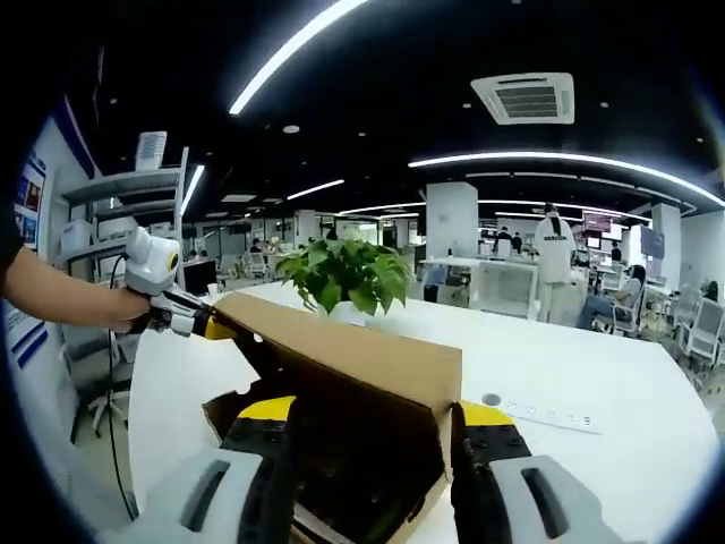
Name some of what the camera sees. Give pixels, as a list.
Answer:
- lid [339, 353]

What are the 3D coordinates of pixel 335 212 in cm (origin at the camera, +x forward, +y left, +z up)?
(591.6, 98.9, 203.1)

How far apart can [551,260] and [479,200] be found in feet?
14.142

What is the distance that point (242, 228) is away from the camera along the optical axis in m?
5.903

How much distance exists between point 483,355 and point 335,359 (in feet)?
1.859

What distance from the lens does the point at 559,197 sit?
4.523m

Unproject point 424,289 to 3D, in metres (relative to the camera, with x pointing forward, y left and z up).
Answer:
(4.239, -0.900, 0.024)

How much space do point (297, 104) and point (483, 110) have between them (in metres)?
2.172

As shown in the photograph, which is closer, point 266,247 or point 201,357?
point 201,357

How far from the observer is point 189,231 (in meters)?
5.107

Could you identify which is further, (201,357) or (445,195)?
(445,195)

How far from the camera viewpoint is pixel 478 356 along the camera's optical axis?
0.576 m

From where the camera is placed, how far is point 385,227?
19.381ft

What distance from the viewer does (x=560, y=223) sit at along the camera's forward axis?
193.8 centimetres

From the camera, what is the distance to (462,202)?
5226 millimetres

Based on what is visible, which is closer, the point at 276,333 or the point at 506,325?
the point at 276,333

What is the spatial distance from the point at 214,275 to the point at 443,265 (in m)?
3.828

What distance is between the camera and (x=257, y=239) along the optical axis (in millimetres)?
5989
